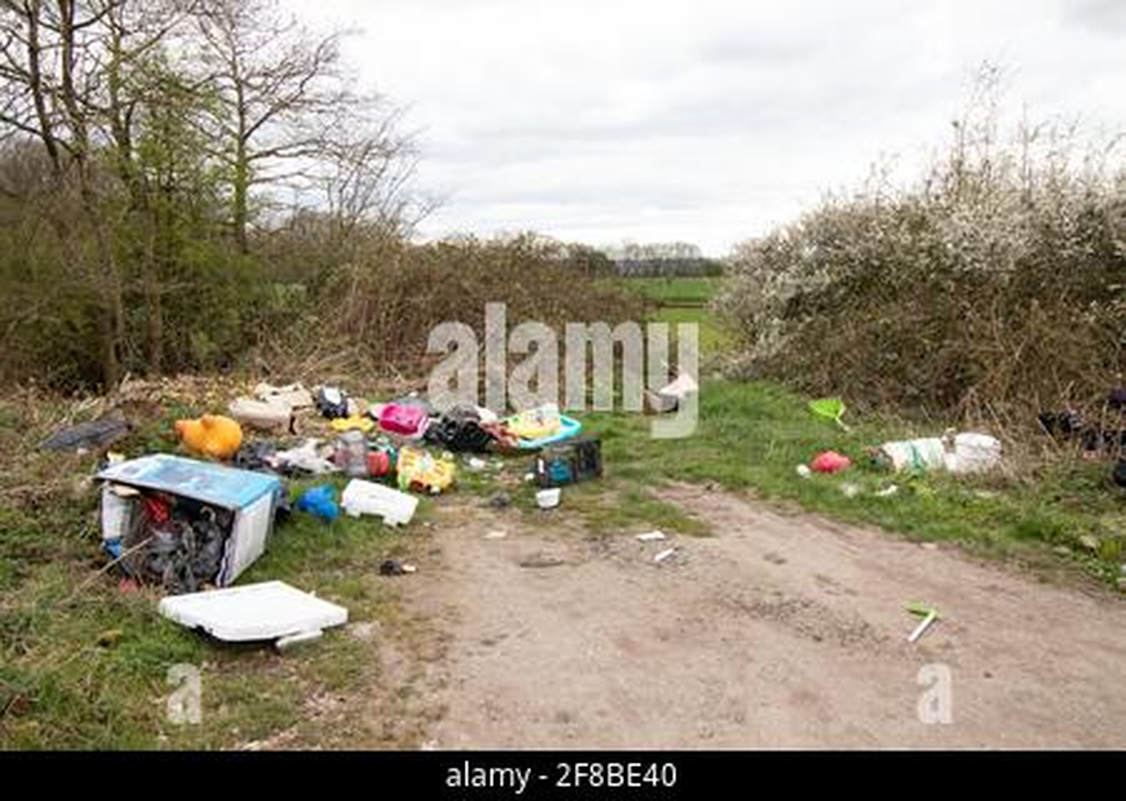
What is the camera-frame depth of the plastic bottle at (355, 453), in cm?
649.6
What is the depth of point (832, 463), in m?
6.77
